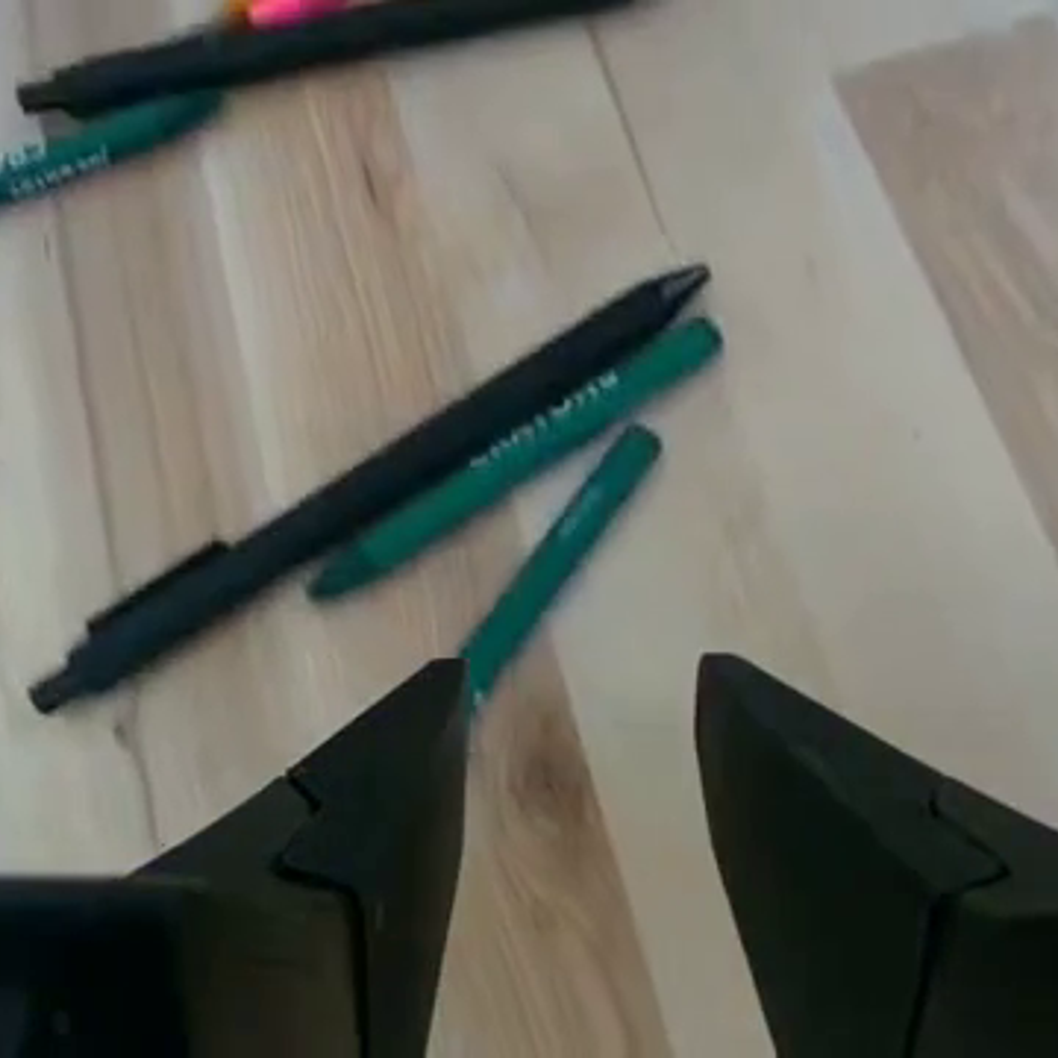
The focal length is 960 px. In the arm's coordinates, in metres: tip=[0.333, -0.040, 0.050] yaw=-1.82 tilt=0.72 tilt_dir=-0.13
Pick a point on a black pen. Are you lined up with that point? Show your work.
Black pen: at (216, 583)
Spot straight below the gripper: (597, 767)
Offset right in the picture ≈ -0.066 m
Offset up in the picture ≈ 0.032 m
Picture right, in the arm's axes = (cos(yaw), sin(yaw)) = (cos(-1.82), sin(-1.82)) = (-0.247, -0.969)
Picture up, in the arm's axes = (-sin(yaw), cos(yaw)) = (0.969, -0.247)
Move = offset right × picture right + offset up × picture up = -0.066 × (-0.247, -0.969) + 0.032 × (0.969, -0.247) = (0.047, 0.056) m
New position = tip + move = (0.333, -0.040) + (0.047, 0.056) = (0.380, 0.016) m
Length of the move = √(0.047² + 0.056²) = 0.073 m
Lined up (within 0.02 m)? 0.073 ≥ 0.02, so no
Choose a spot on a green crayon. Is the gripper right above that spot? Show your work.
Green crayon: at (686, 348)
Spot straight below the gripper: (597, 767)
Offset right in the picture ≈ 0.020 m
Offset up in the picture ≈ 0.073 m
Picture right, in the arm's axes = (cos(yaw), sin(yaw)) = (cos(-1.82), sin(-1.82)) = (-0.247, -0.969)
Picture up, in the arm's axes = (-sin(yaw), cos(yaw)) = (0.969, -0.247)
Move = offset right × picture right + offset up × picture up = 0.020 × (-0.247, -0.969) + 0.073 × (0.969, -0.247) = (0.066, -0.037) m
New position = tip + move = (0.333, -0.040) + (0.066, -0.037) = (0.399, -0.077) m
Length of the move = √(0.066² + (-0.037)²) = 0.076 m
Lined up (within 0.02 m)? 0.076 ≥ 0.02, so no
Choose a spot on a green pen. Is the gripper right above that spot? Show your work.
Green pen: at (39, 166)
Spot straight below the gripper: (597, 767)
Offset right in the picture ≈ -0.114 m
Offset up in the picture ≈ 0.126 m
Picture right, in the arm's axes = (cos(yaw), sin(yaw)) = (cos(-1.82), sin(-1.82)) = (-0.247, -0.969)
Picture up, in the arm's axes = (-sin(yaw), cos(yaw)) = (0.969, -0.247)
Move = offset right × picture right + offset up × picture up = -0.114 × (-0.247, -0.969) + 0.126 × (0.969, -0.247) = (0.150, 0.079) m
New position = tip + move = (0.333, -0.040) + (0.150, 0.079) = (0.483, 0.039) m
Length of the move = √(0.150² + 0.079²) = 0.170 m
Lined up (within 0.02 m)? 0.170 ≥ 0.02, so no
